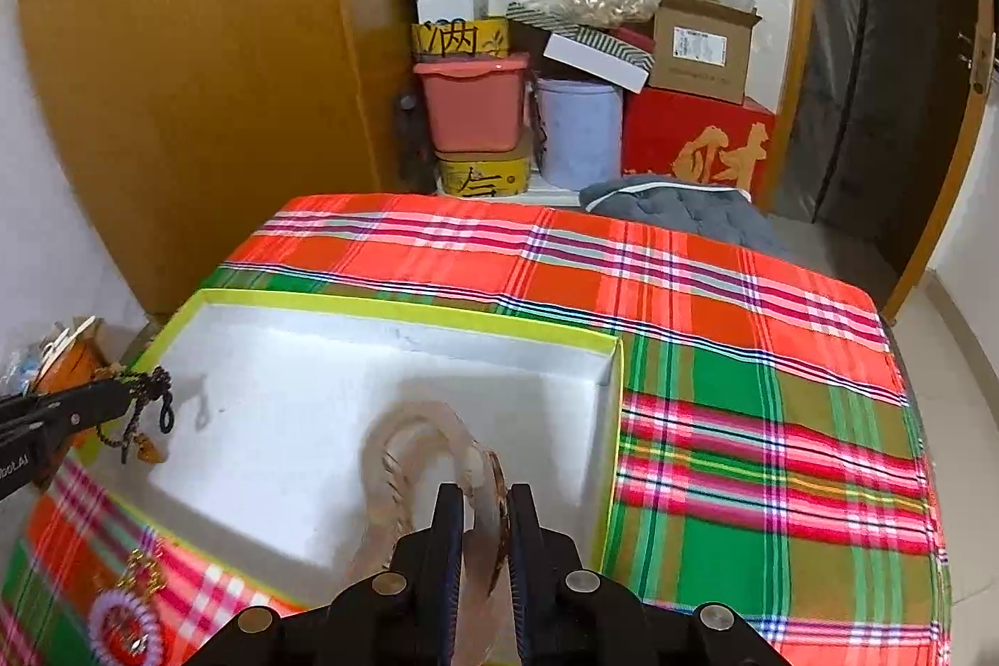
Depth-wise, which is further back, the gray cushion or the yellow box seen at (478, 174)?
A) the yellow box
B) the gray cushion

A

